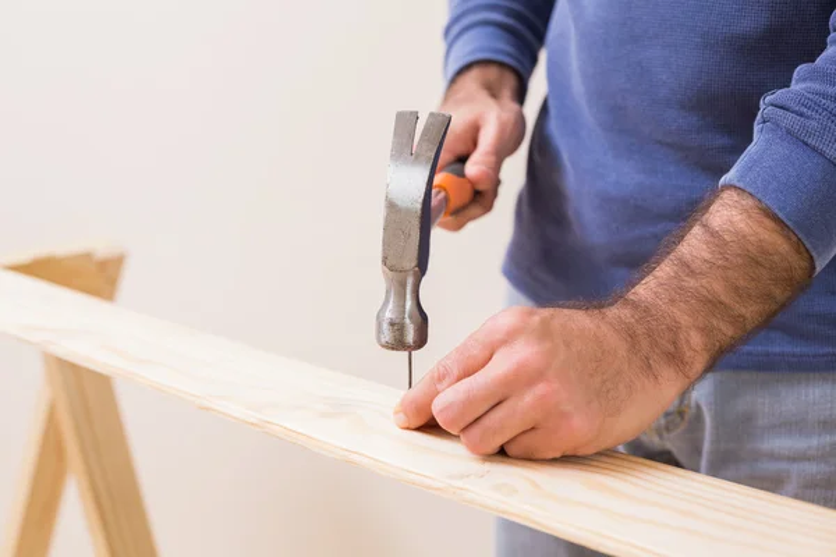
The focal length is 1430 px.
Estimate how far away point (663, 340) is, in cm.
71.2
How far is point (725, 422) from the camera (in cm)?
89.5
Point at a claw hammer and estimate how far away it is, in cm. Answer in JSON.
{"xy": [415, 226], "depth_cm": 75.0}
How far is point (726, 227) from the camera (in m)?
0.730
